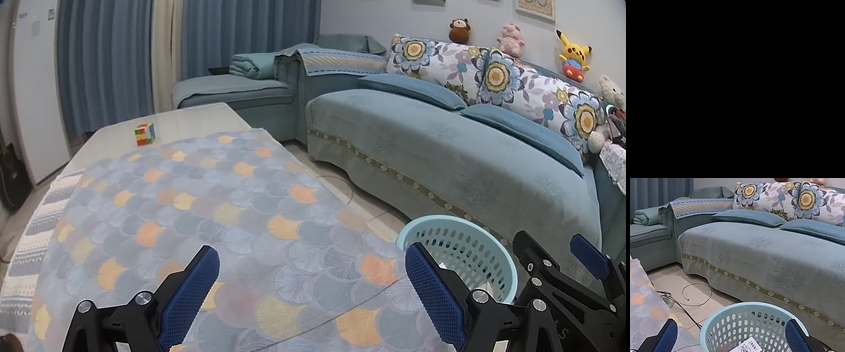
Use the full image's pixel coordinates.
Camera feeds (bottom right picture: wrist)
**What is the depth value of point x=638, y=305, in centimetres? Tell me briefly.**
The estimated depth of point x=638, y=305 from the camera is 33.6 centimetres.

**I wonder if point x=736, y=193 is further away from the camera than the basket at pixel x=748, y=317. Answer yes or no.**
Yes.

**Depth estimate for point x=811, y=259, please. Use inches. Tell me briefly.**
From where the picture was taken, point x=811, y=259 is about 24.6 inches away.

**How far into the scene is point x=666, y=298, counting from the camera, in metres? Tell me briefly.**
The distance from the camera to point x=666, y=298 is 0.944 metres.

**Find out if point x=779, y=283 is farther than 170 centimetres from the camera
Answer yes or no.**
No.

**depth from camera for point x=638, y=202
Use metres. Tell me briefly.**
From where the picture was taken, point x=638, y=202 is about 1.892 metres away.

